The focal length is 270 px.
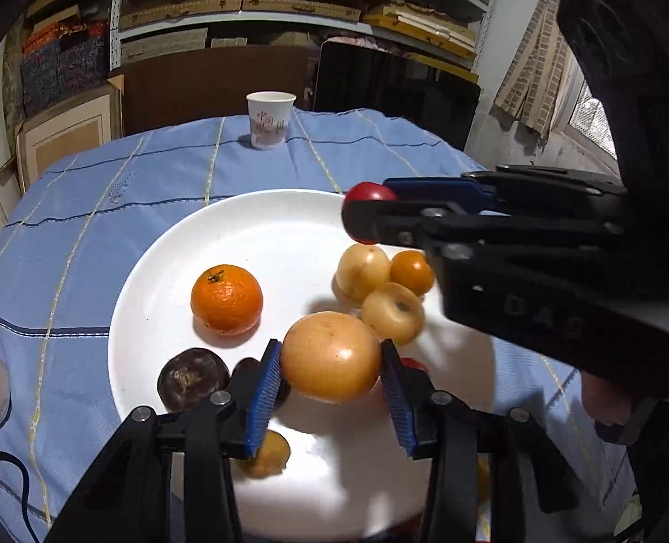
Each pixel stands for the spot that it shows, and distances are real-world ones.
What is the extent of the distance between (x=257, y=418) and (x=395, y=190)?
0.12 metres

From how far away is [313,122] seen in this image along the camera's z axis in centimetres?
48.0

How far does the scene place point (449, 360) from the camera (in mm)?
178

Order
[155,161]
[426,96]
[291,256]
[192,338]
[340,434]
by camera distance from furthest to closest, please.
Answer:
[426,96] > [155,161] > [291,256] > [192,338] > [340,434]

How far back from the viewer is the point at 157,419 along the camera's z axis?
2.40 inches

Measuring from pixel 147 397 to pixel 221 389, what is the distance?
0.05m

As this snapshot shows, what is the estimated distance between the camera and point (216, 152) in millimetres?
351

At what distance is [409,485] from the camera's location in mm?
115

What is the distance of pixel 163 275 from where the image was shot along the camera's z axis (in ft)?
0.54

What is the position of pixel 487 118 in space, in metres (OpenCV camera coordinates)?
(0.944, -0.951, 1.286)

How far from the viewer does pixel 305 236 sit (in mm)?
232

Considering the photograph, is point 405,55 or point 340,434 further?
point 405,55

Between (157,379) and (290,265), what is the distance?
13.0cm

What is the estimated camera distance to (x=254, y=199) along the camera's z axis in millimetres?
220

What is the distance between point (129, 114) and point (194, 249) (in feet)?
3.78

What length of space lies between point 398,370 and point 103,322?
21.1 cm

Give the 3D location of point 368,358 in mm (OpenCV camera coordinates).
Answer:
(14, 35, 106)

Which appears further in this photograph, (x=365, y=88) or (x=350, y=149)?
(x=365, y=88)

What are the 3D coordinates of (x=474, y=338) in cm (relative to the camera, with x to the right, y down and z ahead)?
(10.3, 4.9, 17.7)

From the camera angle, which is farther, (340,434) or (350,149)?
(350,149)

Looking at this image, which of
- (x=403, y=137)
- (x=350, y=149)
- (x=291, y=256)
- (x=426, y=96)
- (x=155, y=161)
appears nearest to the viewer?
(x=291, y=256)

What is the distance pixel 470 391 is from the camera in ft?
0.49

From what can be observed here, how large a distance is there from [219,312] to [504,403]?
0.720 feet
